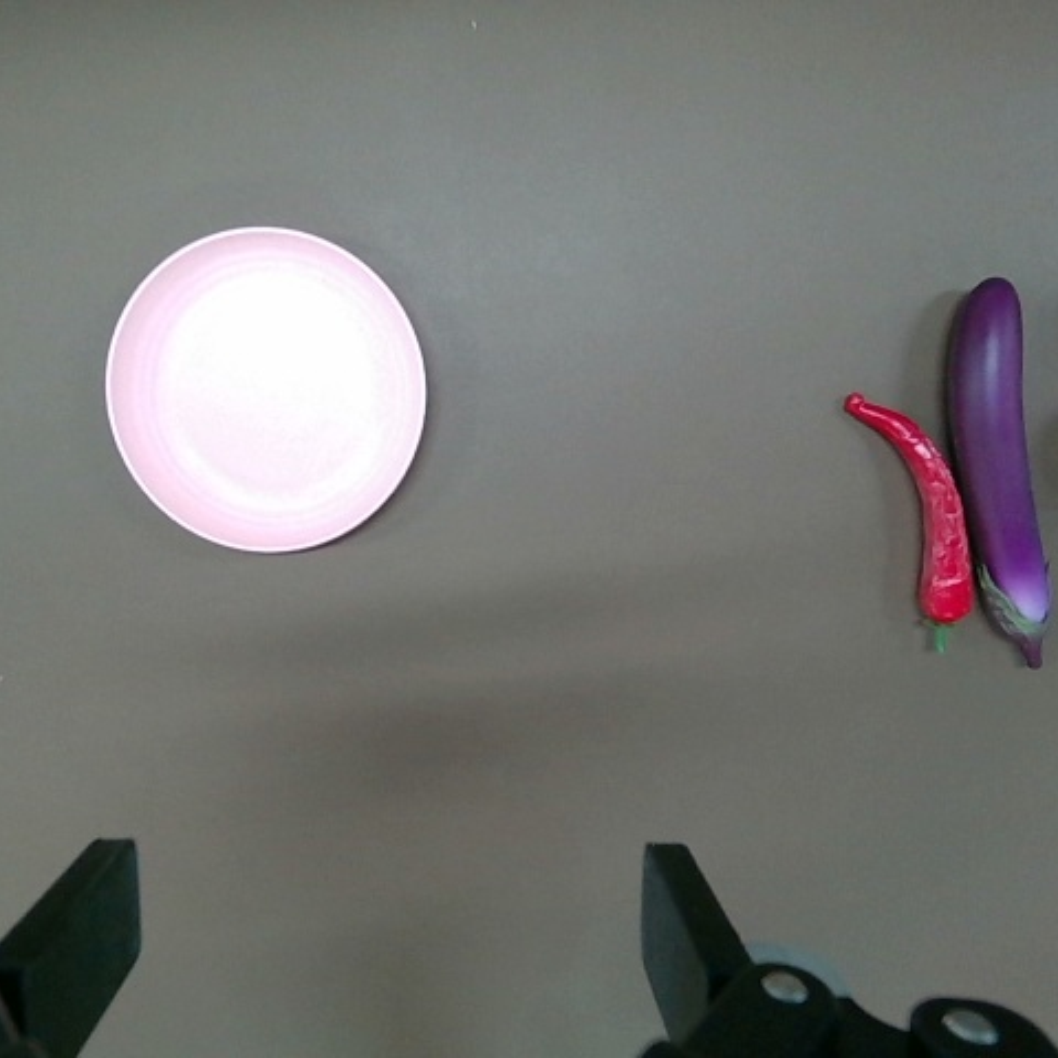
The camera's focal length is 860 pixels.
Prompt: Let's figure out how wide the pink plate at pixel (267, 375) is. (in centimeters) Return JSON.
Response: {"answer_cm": 19.6}

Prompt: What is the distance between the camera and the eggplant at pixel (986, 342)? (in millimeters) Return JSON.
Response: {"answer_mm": 503}

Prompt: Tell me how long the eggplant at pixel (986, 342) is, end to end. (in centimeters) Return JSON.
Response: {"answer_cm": 22.6}

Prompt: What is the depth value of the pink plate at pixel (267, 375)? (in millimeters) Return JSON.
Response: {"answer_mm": 541}

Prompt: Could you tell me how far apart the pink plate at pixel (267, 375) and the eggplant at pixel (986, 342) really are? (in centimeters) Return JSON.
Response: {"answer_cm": 43.6}

